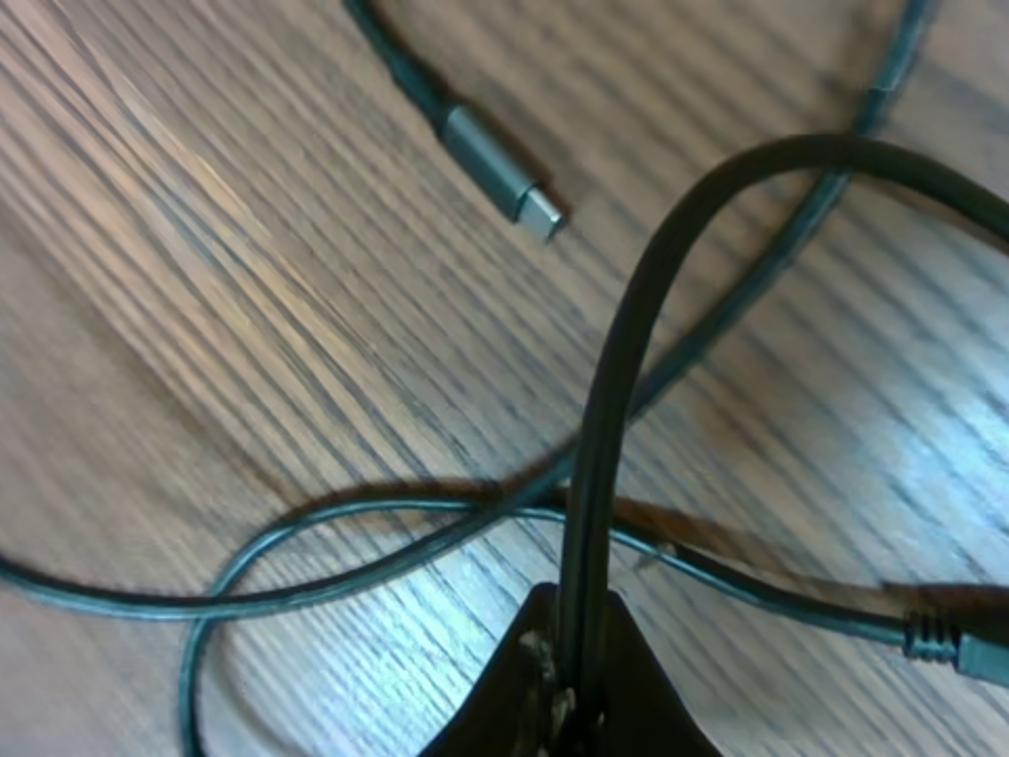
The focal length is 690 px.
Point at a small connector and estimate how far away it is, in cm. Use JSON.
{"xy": [478, 148], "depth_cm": 12.9}
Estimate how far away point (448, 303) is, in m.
0.139
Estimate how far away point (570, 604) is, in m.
0.076
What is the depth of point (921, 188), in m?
0.113
